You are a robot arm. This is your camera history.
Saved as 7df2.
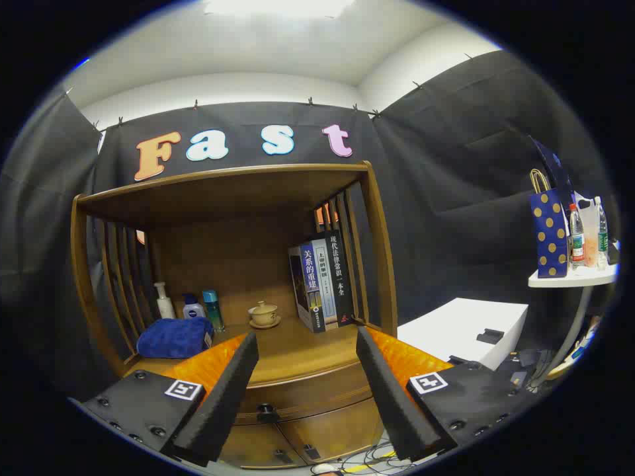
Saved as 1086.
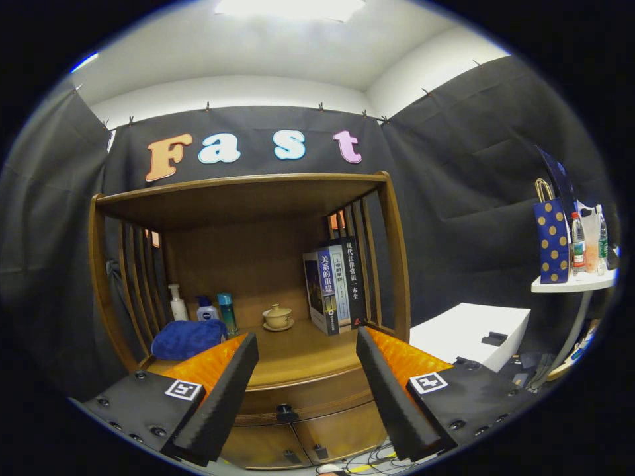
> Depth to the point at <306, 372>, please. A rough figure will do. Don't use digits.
Thirty-three centimetres
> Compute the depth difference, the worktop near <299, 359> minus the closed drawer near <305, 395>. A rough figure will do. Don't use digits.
Six centimetres
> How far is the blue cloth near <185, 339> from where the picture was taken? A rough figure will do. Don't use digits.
Thirty-eight centimetres
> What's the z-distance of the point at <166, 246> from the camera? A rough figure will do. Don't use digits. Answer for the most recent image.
Fifty-eight centimetres
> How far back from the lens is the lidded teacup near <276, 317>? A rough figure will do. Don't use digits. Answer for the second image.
Fifty-six centimetres
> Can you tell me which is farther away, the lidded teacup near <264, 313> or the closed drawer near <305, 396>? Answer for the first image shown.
The lidded teacup
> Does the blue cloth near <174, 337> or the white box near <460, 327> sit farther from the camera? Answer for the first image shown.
The white box
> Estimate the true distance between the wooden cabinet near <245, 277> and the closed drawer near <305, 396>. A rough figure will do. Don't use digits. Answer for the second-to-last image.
Forty-five centimetres
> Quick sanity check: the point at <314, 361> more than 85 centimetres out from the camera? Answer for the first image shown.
No
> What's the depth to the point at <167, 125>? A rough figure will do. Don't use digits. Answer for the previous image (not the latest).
One hundred centimetres
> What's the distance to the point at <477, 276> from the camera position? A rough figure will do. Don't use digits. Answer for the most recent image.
Ninety-nine centimetres
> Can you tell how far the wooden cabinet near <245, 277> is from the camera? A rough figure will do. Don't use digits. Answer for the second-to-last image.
Sixty-five centimetres
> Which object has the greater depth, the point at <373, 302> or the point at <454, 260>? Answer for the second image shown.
The point at <454, 260>
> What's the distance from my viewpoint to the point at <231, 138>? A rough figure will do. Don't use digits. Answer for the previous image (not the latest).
One hundred seventeen centimetres
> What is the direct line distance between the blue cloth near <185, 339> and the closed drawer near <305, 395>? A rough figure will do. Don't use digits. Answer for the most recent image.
Thirty-one centimetres
